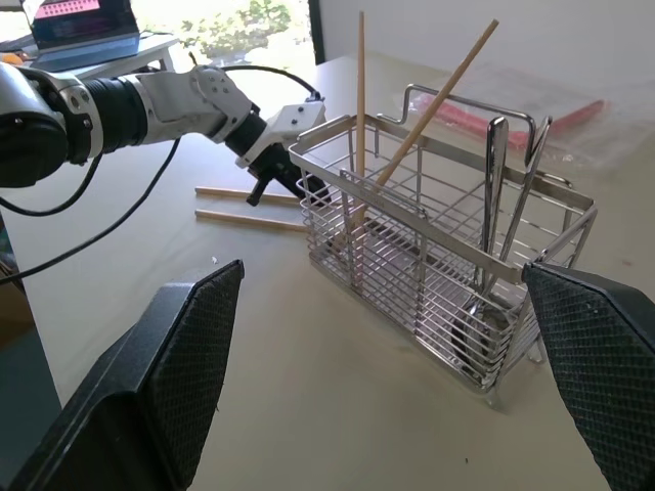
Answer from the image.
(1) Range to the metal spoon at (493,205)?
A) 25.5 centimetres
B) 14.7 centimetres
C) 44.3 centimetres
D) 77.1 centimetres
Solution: A
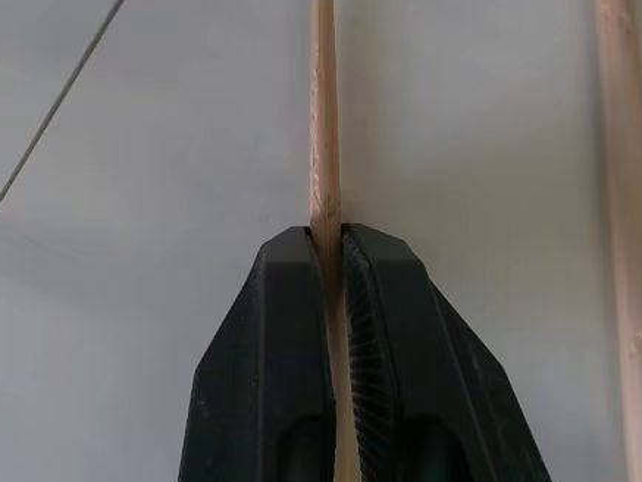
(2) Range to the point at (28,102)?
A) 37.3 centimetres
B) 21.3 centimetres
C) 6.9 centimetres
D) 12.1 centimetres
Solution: D
